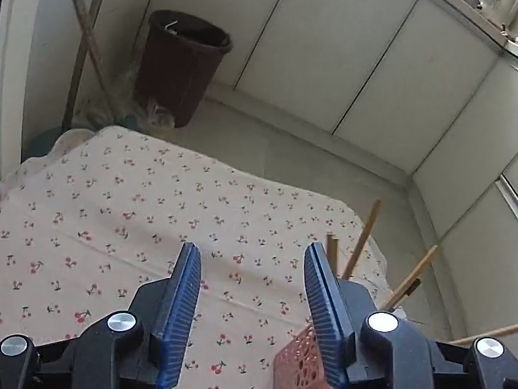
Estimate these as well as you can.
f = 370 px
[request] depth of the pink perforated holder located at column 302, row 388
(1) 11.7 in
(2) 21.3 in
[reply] (1)
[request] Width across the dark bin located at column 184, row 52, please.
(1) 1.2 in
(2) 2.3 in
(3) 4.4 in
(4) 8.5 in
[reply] (4)
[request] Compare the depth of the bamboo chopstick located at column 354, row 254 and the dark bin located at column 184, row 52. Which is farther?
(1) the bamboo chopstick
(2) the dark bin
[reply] (2)
